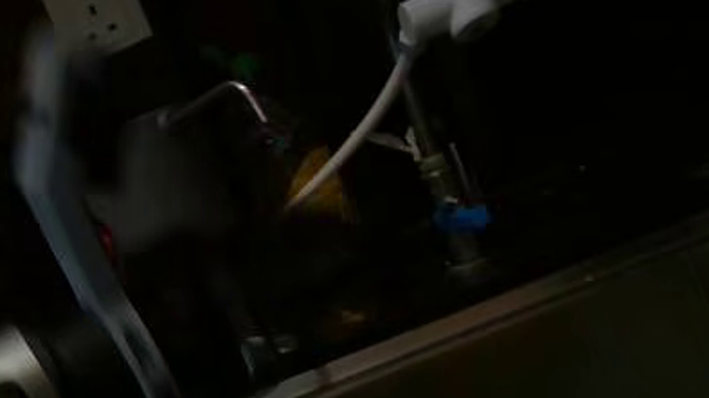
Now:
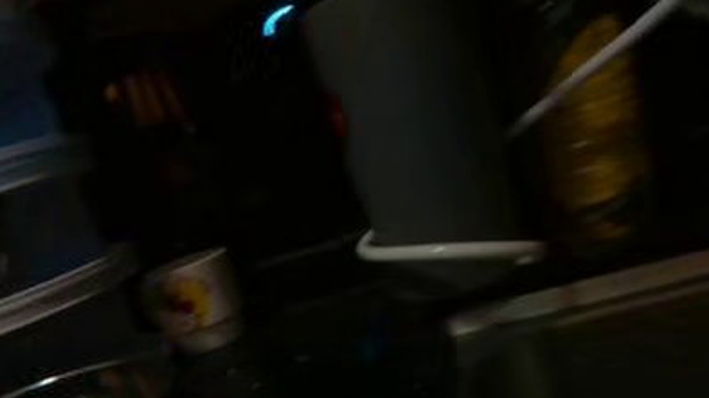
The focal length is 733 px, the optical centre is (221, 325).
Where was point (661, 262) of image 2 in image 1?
[387, 340]
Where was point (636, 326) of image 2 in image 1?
[375, 396]
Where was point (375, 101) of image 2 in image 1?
[138, 225]
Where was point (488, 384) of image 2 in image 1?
out of view
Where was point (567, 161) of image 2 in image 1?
[308, 263]
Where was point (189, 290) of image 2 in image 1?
out of view
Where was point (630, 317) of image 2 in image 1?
[370, 389]
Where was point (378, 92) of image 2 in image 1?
[140, 217]
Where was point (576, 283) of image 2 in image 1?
[326, 365]
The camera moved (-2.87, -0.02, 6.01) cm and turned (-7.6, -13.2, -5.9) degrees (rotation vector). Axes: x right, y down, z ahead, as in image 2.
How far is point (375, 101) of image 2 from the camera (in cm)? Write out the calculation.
Match in image 1: (138, 225)
Lens distortion: small
Without the rotation = (138, 225) rotated by (7.6, 13.2, 5.9) degrees = (324, 123)
Shift in x = 324 - 375 = -51 px
Pixels from centre = 324 - 221 = 103 px
Depth = (focal length * move right - pixels from centre * move ahead) / shift = (733 * (-2.87) - 103 * 6.01) / (-51) = (-2103.71 - 619.03) / (-51) = -2722.74 / (-51) = 53.4 cm
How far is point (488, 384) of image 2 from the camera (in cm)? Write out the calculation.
Match in image 1: out of view, so can't triangulate
Estimated depth ~ 50.9 cm
